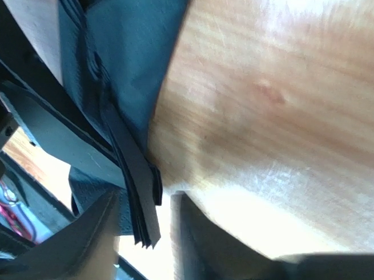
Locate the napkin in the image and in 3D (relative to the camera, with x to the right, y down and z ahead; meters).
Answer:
[129, 35], at (-0.020, -0.036, 0.128)

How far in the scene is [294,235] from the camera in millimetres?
144

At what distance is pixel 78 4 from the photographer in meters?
0.133

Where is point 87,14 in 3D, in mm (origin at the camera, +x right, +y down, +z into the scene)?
(-37, -46, 132)

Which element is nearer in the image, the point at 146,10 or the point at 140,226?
the point at 146,10

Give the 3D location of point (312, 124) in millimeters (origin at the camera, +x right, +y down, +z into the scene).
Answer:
(35, -4, 107)

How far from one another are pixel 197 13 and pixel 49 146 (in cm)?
11.6

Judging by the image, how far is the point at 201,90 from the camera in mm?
129

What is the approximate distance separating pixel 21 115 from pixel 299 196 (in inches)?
5.09

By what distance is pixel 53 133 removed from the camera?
6.81 inches

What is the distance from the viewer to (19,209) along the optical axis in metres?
0.591

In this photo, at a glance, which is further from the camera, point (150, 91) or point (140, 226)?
point (140, 226)

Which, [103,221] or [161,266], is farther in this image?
[161,266]

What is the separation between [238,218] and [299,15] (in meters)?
0.098

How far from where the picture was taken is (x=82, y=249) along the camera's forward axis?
0.082m

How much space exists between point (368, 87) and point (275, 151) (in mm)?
39

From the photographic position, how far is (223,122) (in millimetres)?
132

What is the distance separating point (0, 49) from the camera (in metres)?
0.141
